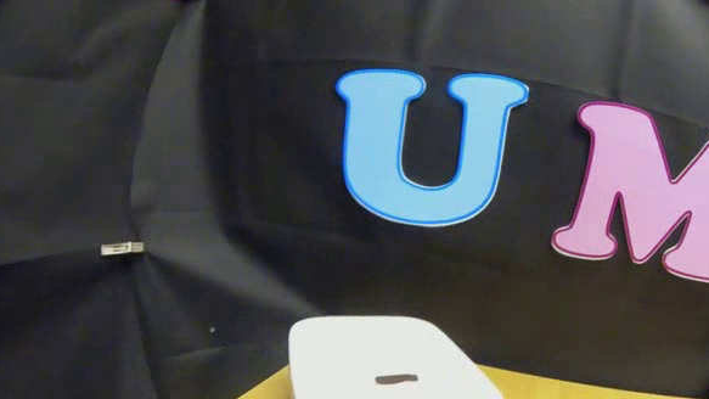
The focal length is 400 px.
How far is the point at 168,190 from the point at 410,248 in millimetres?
577

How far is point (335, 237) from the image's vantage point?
78.9 cm

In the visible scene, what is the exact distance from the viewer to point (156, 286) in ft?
2.701

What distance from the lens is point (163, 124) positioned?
2.708ft

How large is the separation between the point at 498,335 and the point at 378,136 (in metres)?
0.494

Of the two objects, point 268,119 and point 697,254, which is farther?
point 268,119

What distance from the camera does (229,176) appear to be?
883 mm

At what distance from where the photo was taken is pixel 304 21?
2.452 feet

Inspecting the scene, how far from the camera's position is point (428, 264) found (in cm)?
71.5

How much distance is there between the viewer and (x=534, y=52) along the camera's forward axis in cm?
56.5

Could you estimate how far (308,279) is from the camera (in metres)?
0.848

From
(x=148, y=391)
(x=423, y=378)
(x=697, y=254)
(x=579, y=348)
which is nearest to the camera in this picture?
(x=423, y=378)

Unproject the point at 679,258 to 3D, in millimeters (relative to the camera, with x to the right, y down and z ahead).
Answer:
(553, 86, 496)

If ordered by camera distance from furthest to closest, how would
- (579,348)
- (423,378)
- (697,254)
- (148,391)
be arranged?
1. (148,391)
2. (579,348)
3. (697,254)
4. (423,378)

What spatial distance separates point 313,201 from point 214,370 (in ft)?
1.810

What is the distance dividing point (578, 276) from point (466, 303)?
0.225 metres

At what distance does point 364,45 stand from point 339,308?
618 mm

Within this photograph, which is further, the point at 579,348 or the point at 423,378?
the point at 579,348

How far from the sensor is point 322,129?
75.5 centimetres

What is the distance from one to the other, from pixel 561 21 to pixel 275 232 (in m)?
0.730

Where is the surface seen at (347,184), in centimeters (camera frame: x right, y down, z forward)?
(-1.5, -3.4, 75.3)

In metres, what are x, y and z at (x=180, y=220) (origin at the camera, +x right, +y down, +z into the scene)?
(-0.414, 0.033, 0.863)

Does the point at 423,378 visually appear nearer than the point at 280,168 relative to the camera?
Yes
